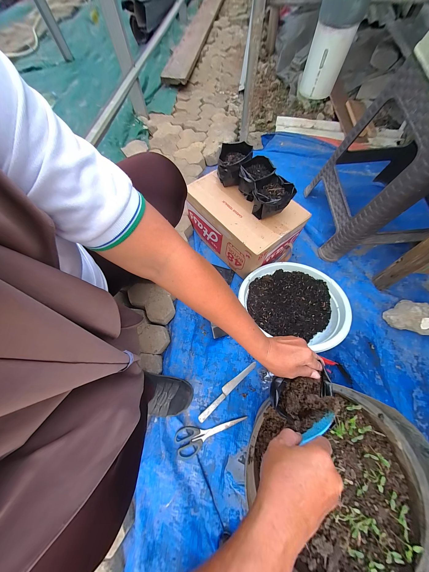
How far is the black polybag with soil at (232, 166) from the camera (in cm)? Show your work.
Opposite edges: (238, 142), (227, 187)
True span across the line of sight ≈ 15.6 cm
Span in the image = √((238 − 227)² + (187 − 142)²) = 46 px
Focal length ≈ 190 px
Distance from the camera = focal length × true span / span in the image = 190 × 15.6 / 46 = 64.4 cm
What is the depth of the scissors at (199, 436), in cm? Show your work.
Opposite edges: (183, 458), (245, 416)
True span across the line of sight ≈ 20.5 cm
Span in the image = √((245 − 183)² + (458 − 416)²) = 75 px
Distance from the camera = focal length × true span / span in the image = 190 × 20.5 / 75 = 51.9 cm
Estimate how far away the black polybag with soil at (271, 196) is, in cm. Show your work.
Opposite edges: (274, 173), (274, 215)
True span across the line of sight ≈ 12.8 cm
Span in the image = 215 − 173 = 42 px
Distance from the camera = focal length × true span / span in the image = 190 × 12.8 / 42 = 57.9 cm
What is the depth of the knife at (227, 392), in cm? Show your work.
Opposite edges: (254, 361), (198, 420)
True span across the line of sight ≈ 24.0 cm
Span in the image = √((254 − 198)² + (420 − 361)²) = 81 px
Distance from the camera = focal length × true span / span in the image = 190 × 24.0 / 81 = 56.3 cm
